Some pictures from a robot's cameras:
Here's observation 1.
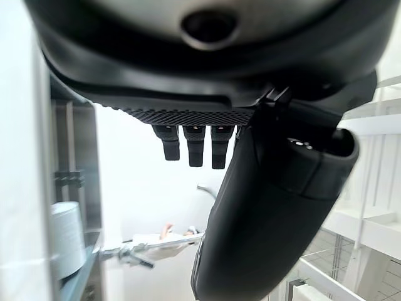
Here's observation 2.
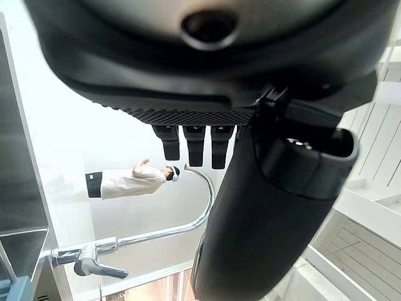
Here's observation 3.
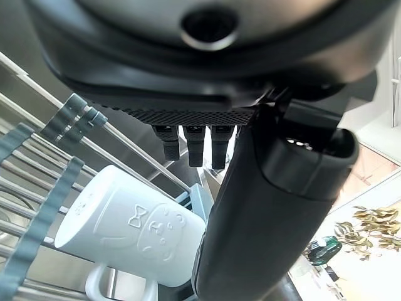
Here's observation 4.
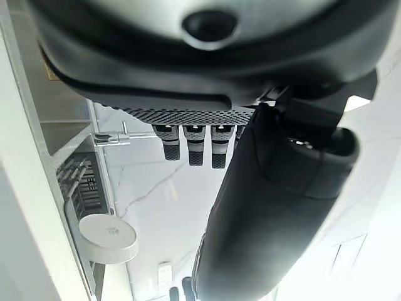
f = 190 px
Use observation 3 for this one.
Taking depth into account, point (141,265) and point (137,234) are 29 millimeters apart.
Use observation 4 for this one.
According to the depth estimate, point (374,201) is 1063 millimeters from the camera.
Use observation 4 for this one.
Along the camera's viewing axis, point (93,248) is 395 millimeters out.
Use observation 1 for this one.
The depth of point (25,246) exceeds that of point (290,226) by 119 millimeters.
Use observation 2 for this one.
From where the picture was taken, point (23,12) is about 347 millimeters away.
